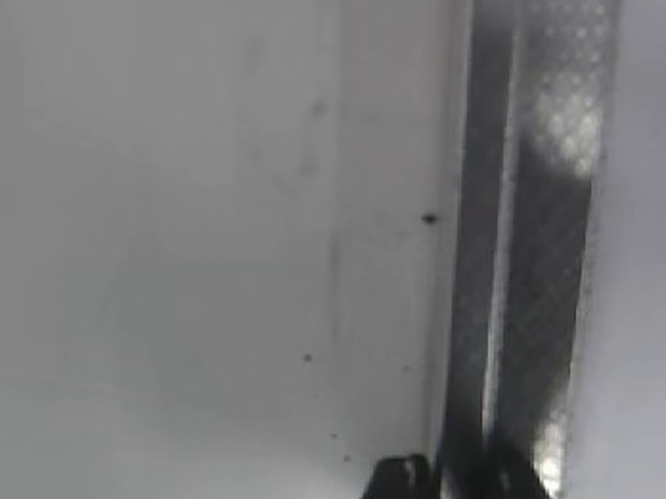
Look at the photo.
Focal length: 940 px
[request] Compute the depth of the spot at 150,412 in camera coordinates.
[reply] 11.8 centimetres
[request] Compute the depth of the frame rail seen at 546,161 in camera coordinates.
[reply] 10.4 centimetres
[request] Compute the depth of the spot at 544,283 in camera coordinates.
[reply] 10.9 centimetres
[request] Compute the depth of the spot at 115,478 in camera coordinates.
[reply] 12.2 centimetres
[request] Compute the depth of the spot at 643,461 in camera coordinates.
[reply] 11.6 centimetres
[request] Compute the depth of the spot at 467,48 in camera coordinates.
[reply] 10.1 centimetres
